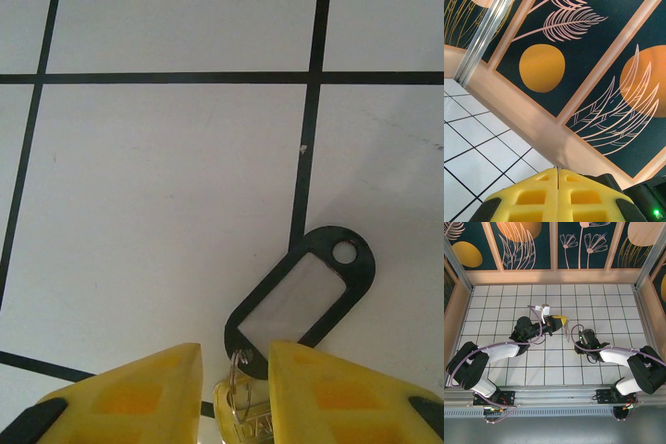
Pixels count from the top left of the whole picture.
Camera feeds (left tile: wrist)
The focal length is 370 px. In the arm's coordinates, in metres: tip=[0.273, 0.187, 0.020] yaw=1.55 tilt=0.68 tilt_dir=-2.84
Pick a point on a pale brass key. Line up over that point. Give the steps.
Pale brass key: at (246, 422)
Going straight down, the gripper lands at: (243, 354)
Offset right in the image ≈ 0.000 m
Offset up in the image ≈ -0.018 m
Image right, in the arm's axes = (cos(yaw), sin(yaw)) = (cos(1.55), sin(1.55)) = (0.021, 1.000)
Image up, in the arm's axes = (-sin(yaw), cos(yaw)) = (-1.000, 0.021)
Move = offset right × image right + offset up × image up = 0.000 × (0.021, 1.000) + (-0.018) × (-1.000, 0.021) = (0.018, 0.000) m
New position = tip + move = (0.273, 0.187) + (0.018, 0.000) = (0.291, 0.187) m
Length of the move = √(0.018² + 0.000²) = 0.018 m
Already lined up (within 0.02 m)? 0.018 < 0.02, so yes
